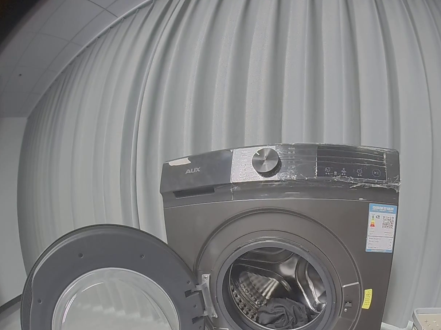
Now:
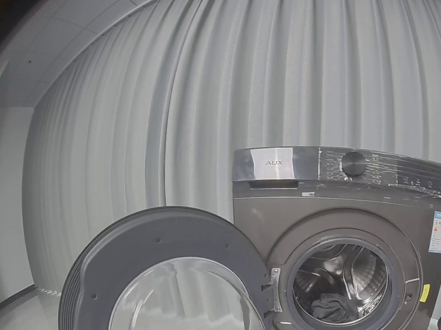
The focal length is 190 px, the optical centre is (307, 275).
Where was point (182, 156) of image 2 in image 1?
[151, 165]
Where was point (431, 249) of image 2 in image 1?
[369, 248]
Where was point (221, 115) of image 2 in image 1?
[184, 123]
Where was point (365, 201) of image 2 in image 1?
[282, 199]
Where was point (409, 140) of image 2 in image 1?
[375, 134]
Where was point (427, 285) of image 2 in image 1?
[369, 290]
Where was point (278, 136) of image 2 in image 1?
[239, 138]
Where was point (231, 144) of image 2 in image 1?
[194, 149]
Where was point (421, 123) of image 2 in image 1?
[388, 113]
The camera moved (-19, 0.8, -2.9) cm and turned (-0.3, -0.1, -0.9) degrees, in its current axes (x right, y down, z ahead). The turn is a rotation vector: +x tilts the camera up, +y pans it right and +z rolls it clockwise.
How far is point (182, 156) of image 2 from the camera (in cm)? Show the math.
In image 1: (151, 165)
Lens distortion: too large to triangulate
Depth ≈ 82.4 cm
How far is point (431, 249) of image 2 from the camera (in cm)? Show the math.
In image 1: (369, 248)
Lens distortion: too large to triangulate
Depth ≈ 45.8 cm
